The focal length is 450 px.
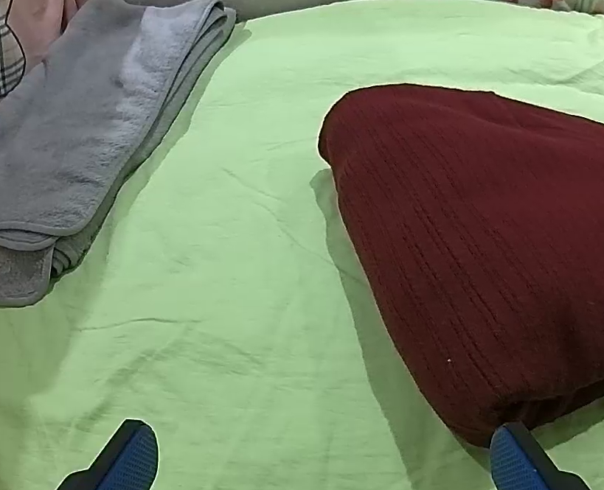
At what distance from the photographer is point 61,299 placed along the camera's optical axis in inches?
13.51

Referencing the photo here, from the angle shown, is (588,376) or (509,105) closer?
(588,376)

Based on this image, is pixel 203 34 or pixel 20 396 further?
pixel 203 34

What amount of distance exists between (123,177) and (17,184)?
11.3cm

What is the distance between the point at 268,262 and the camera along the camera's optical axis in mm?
324

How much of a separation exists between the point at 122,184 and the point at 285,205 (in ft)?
0.62

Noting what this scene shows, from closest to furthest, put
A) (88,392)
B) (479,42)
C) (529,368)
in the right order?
(529,368), (88,392), (479,42)

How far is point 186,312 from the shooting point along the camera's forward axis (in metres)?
0.30

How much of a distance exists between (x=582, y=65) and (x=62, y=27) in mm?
738

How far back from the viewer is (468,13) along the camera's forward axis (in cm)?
54.0

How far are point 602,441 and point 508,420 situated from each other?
82 millimetres

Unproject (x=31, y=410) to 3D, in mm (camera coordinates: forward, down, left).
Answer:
(260, 107, 189)

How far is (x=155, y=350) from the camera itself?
28.2cm

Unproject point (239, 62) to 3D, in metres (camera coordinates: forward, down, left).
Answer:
(0.549, -0.235, 0.081)

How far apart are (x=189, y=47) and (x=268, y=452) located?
484 millimetres

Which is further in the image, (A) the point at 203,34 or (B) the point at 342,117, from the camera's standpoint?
(A) the point at 203,34

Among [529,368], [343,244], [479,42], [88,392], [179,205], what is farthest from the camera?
[479,42]

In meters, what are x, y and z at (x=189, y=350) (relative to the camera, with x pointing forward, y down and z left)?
(0.278, 0.066, 0.072)

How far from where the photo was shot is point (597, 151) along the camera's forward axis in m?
0.27

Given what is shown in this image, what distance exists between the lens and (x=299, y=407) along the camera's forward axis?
23.9 cm

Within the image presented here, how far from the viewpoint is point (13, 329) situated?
0.33 m

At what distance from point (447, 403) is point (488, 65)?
0.42 meters

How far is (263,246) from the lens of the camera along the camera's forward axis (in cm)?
33.6
